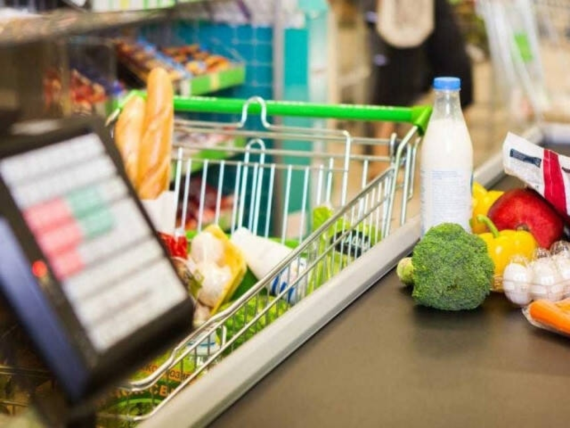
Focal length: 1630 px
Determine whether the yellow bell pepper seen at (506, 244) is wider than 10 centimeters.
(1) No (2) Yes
1
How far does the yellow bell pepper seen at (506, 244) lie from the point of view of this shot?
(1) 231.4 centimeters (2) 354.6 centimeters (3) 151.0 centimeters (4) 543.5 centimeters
1
